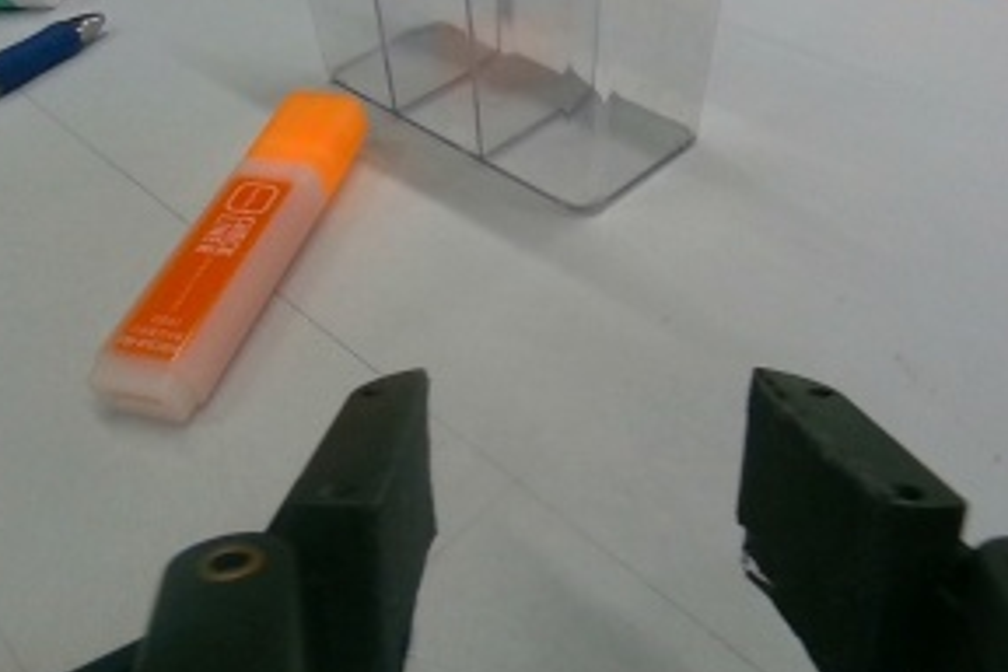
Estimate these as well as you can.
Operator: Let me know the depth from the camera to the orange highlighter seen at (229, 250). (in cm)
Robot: The orange highlighter seen at (229, 250) sits 19.0 cm from the camera.
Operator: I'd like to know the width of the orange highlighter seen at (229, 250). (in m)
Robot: To fit around the orange highlighter seen at (229, 250), the fingers should spread 0.027 m.
